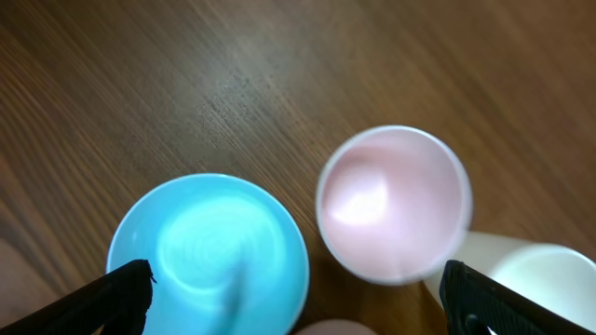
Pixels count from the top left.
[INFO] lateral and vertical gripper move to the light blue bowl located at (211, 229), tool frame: Left: 6.5cm, down: 6.9cm.
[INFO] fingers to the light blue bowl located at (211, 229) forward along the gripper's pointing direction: 11.3cm.
